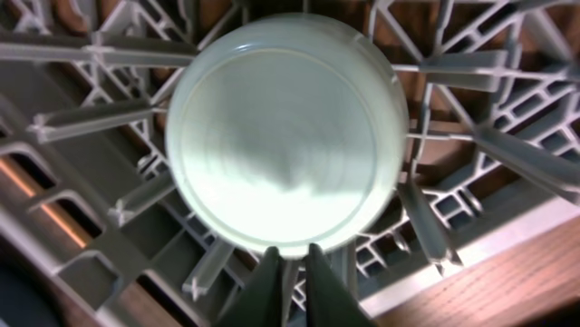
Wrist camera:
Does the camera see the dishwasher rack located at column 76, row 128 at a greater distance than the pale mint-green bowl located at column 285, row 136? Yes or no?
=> Yes.
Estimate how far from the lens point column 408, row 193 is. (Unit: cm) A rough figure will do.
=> The depth is 18 cm.
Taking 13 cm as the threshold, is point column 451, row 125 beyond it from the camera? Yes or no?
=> Yes.
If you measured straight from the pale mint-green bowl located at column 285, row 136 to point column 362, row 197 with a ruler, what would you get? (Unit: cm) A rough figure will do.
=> Approximately 4 cm.
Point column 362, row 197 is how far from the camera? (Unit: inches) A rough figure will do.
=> Roughly 4 in.
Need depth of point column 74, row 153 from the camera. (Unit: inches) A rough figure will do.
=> 8 in from the camera.
